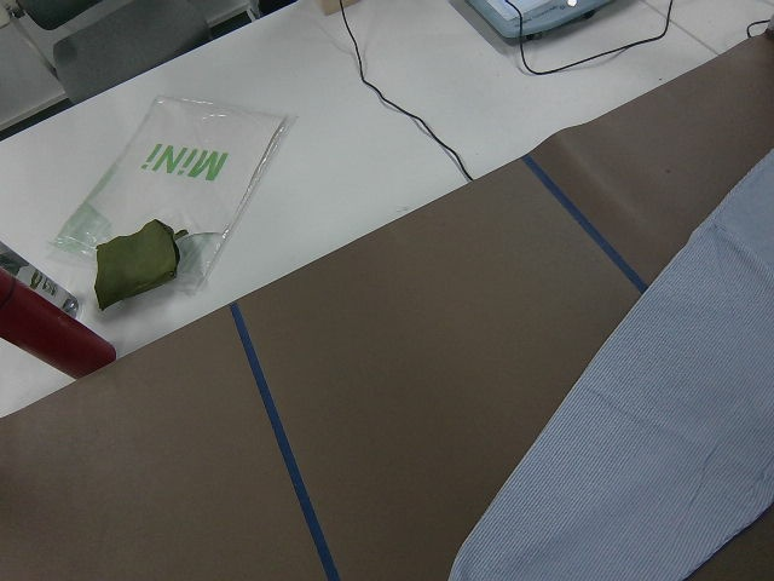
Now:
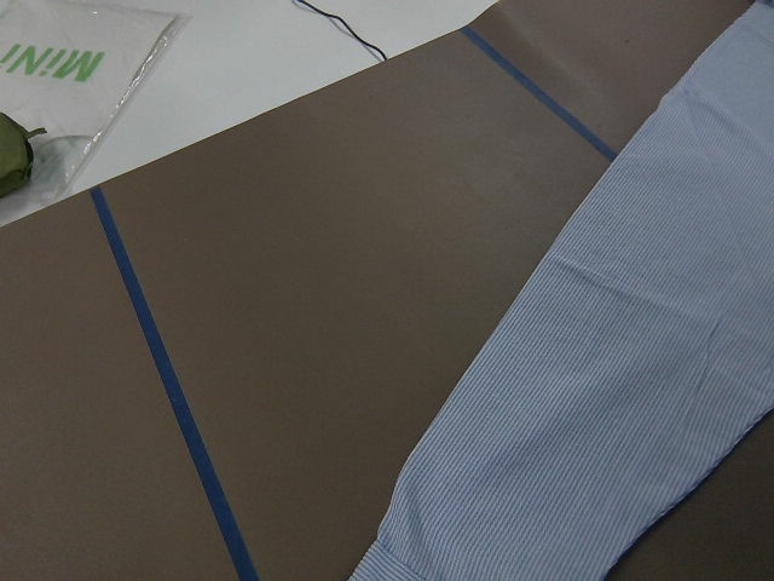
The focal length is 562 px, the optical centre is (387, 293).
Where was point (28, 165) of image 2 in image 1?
[176, 264]
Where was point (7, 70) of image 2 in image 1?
[152, 169]
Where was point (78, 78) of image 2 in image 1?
[207, 177]
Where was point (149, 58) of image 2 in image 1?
[264, 160]
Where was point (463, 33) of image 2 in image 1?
[525, 162]
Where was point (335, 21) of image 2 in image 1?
[417, 121]
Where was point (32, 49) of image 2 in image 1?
[170, 148]
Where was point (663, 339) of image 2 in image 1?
[667, 460]
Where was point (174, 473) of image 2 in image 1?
[298, 540]
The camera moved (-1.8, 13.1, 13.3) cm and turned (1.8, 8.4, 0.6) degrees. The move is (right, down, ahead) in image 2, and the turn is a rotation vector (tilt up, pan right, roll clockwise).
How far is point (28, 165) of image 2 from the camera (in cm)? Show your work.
Same point in image 1: (176, 264)
Lens distortion: small
Without the rotation = (176, 264) rotated by (-1.8, -8.4, -0.6) degrees = (76, 283)
Shift in y = 283 - 165 = 118 px
Pixels from centre = 283 - 293 = -10 px
Depth = (focal length * move down - pixels from centre * move ahead) / shift = (562 * 13.1 - (-10) * 13.3) / 118 = (7362.2 - (-133)) / 118 = 7495.2 / 118 = 63.5 cm
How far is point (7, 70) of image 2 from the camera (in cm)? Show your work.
Same point in image 1: (152, 169)
Lens distortion: small
Without the rotation = (152, 169) rotated by (-1.8, -8.4, -0.6) degrees = (49, 182)
Shift in y = 182 - 70 = 112 px
Pixels from centre = 182 - 293 = -111 px
Depth = (focal length * move down - pixels from centre * move ahead) / shift = (562 * 13.1 - (-111) * 13.3) / 112 = (7362.2 - (-1476.3)) / 112 = 8838.5 / 112 = 78.9 cm
